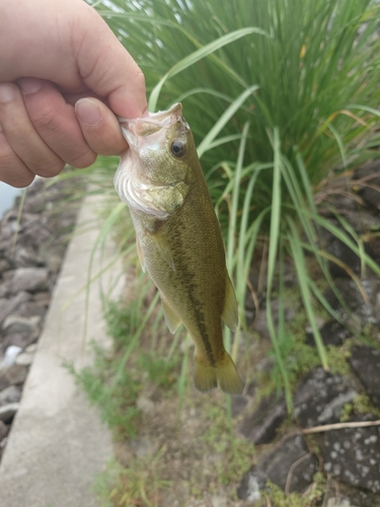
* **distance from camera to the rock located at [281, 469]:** 95 centimetres
